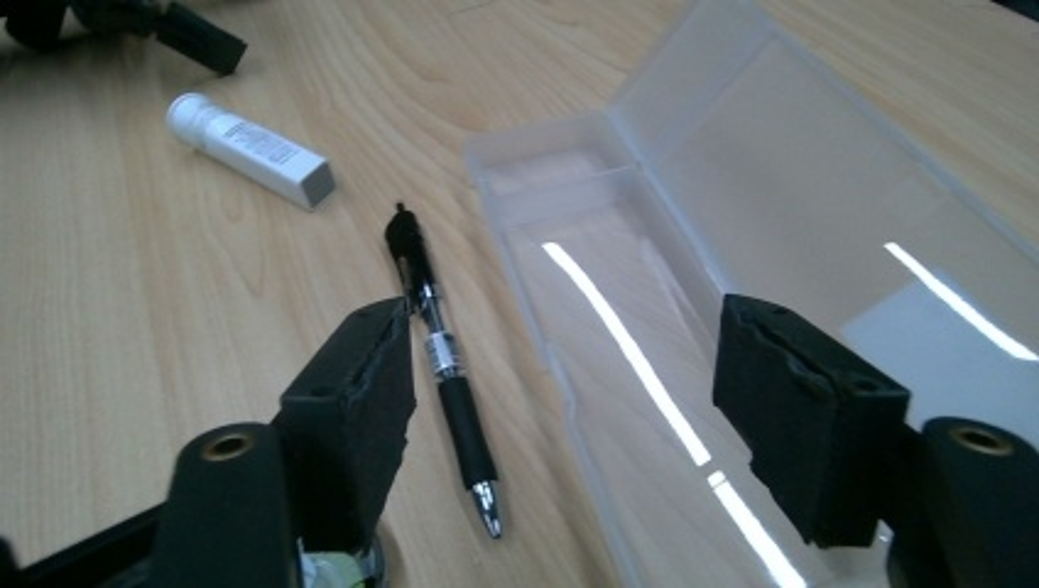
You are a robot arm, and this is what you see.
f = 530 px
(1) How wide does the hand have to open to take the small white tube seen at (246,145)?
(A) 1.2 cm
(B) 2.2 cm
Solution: (B) 2.2 cm
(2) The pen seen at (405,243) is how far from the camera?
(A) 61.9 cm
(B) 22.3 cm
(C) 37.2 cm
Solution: (B) 22.3 cm
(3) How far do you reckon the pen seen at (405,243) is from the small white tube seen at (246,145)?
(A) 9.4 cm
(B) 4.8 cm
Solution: (A) 9.4 cm
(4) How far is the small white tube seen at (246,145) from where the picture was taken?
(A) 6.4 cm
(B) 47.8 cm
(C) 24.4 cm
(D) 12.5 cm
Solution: (C) 24.4 cm
